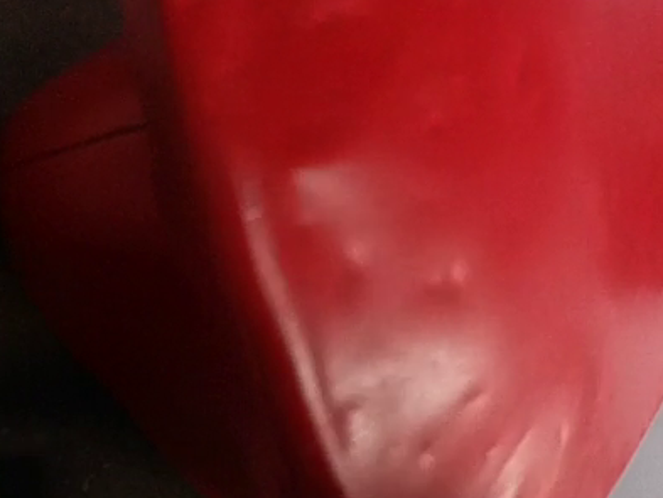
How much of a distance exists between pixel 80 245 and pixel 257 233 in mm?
39

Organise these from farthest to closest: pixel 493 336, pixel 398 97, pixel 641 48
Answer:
pixel 641 48 → pixel 493 336 → pixel 398 97

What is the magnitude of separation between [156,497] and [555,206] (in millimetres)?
106

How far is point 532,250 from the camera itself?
86 millimetres

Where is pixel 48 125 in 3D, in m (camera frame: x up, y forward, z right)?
(0.020, 0.079, -0.043)

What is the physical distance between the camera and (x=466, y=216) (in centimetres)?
7.2

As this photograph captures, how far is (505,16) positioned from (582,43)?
0.025 meters

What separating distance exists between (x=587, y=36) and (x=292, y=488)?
86mm

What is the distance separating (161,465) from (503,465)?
7.8 cm

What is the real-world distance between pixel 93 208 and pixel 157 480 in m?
0.076

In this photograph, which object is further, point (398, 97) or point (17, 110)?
point (17, 110)

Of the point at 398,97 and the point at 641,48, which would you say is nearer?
the point at 398,97

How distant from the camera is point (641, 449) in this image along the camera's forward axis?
640 mm

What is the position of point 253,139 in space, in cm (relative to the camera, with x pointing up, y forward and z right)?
(1.0, 5.1, -0.7)

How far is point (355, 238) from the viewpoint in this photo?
2.37 inches

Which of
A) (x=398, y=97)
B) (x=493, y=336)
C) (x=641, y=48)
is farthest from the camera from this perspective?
(x=641, y=48)

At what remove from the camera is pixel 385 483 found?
0.071 m

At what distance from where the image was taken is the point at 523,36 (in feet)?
0.246

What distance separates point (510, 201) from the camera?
79 millimetres

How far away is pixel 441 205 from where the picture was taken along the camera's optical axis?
0.226 ft

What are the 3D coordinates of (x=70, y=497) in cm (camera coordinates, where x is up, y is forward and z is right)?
(-4.9, 10.0, -5.5)

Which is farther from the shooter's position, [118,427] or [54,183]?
[118,427]

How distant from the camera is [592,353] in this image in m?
0.113
